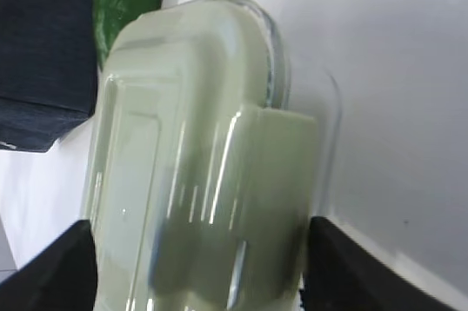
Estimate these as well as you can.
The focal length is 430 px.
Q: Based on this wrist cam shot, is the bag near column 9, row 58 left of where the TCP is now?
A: yes
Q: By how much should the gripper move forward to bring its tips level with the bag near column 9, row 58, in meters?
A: 0.235 m
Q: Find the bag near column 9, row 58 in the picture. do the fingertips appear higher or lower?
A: lower
